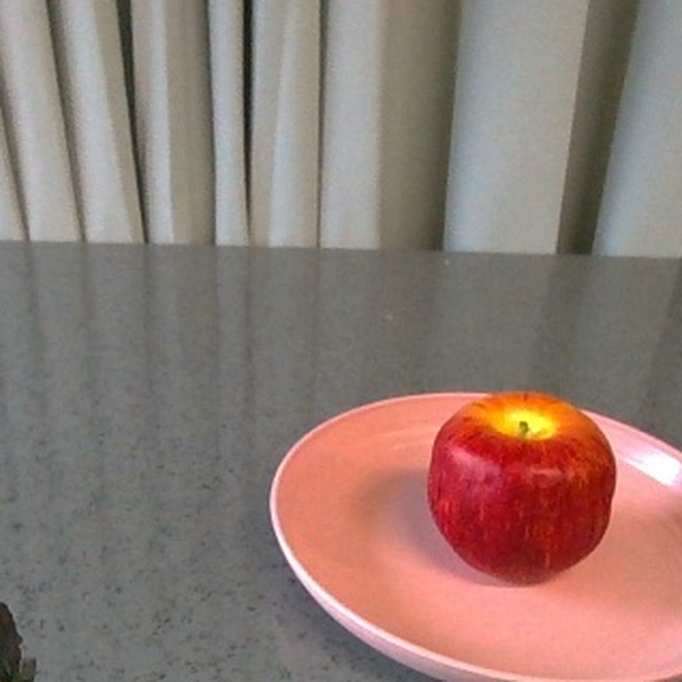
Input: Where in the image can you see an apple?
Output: 522,484
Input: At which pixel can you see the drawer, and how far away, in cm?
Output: Not in view
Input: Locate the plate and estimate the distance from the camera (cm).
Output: 351,554, 35 centimeters
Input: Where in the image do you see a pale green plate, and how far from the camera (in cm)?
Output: Not in this picture
